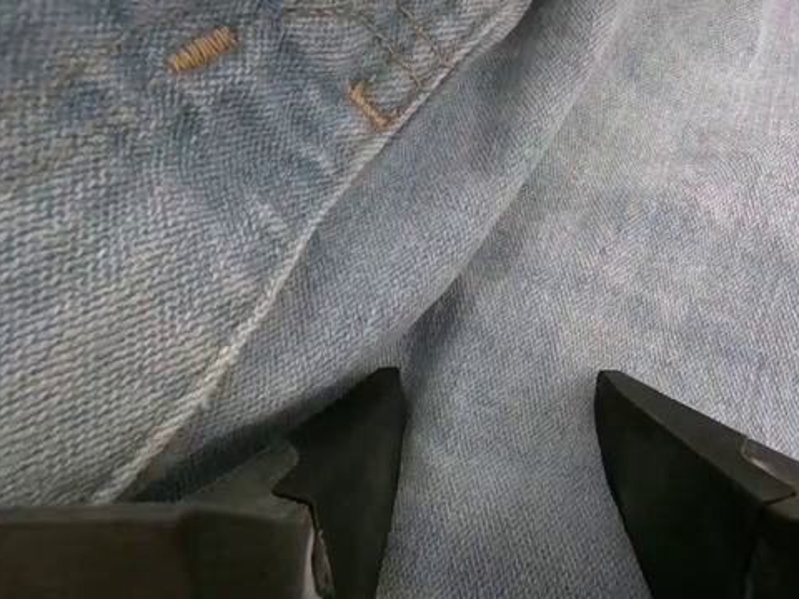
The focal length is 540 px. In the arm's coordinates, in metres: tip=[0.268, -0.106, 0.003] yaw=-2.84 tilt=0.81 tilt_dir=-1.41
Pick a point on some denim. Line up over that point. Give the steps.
Denim: at (640, 188)
Where the gripper would land: (497, 398)
Gap right in the image ≈ 0.040 m
Gap up in the image ≈ 0.057 m
Image right, in the arm's axes = (cos(yaw), sin(yaw)) = (cos(-2.84), sin(-2.84)) = (-0.955, -0.297)
Image up, in the arm's axes = (-sin(yaw), cos(yaw)) = (0.297, -0.955)
Move = gap right × image right + gap up × image up = 0.040 × (-0.955, -0.297) + 0.057 × (0.297, -0.955) = (-0.021, -0.066) m
New position = tip + move = (0.268, -0.106) + (-0.021, -0.066) = (0.247, -0.172) m
Length of the move = √((-0.021)² + (-0.066)²) = 0.069 m
Lined up before moving (within 0.02 m)? 0.069 ≥ 0.02, so no
